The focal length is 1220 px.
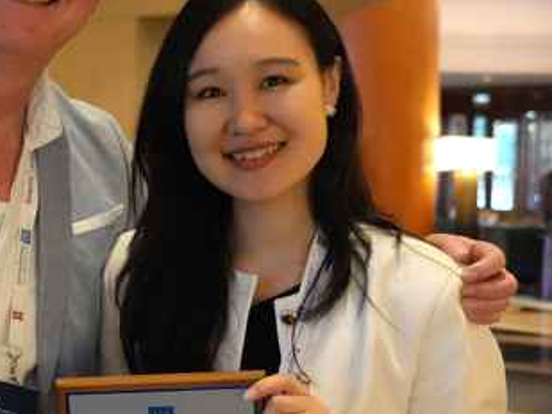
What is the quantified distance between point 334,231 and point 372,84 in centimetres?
1119

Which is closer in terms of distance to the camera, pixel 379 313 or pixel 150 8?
pixel 379 313

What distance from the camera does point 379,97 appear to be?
1289cm

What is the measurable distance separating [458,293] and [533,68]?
21263mm

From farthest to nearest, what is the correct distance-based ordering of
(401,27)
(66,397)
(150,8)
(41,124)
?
(401,27) > (150,8) > (41,124) > (66,397)

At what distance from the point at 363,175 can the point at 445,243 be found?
0.52 ft

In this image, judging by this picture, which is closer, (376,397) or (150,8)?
(376,397)

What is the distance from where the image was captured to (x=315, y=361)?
1664 millimetres

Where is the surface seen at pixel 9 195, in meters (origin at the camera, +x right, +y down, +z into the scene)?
(-0.40, -0.02, 1.79)

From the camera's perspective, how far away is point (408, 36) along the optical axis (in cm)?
1314

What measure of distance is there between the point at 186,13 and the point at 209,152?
8.1 inches

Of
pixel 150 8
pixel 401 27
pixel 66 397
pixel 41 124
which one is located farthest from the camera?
pixel 401 27

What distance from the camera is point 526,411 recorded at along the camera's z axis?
27.0ft

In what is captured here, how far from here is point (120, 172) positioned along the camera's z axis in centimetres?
202

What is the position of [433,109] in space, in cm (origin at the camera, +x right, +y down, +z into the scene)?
(168, -105, 1345)

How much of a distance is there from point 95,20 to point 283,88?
248 inches

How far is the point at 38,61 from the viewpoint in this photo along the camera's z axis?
5.84 feet

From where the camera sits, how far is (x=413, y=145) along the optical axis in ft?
42.9

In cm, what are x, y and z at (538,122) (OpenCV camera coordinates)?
(582, -189, 2799)

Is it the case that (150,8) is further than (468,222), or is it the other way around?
(468,222)

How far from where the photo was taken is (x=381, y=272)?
5.57 feet

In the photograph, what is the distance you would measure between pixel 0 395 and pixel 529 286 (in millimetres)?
14833

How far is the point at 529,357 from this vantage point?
1033 cm
